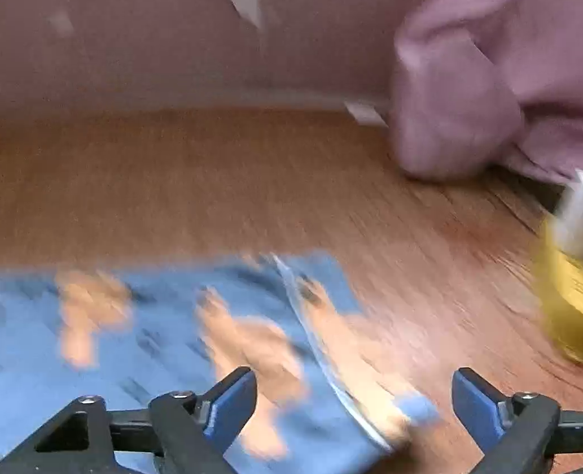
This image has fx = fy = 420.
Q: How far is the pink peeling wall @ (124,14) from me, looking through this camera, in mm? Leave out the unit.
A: 510
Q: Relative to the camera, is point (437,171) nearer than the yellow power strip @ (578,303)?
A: Nope.
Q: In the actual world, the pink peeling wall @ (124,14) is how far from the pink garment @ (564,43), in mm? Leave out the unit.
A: 559
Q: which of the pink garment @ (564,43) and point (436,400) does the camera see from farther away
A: pink garment @ (564,43)
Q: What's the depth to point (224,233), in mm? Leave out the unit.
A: 353
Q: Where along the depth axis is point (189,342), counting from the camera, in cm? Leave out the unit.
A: 25.2
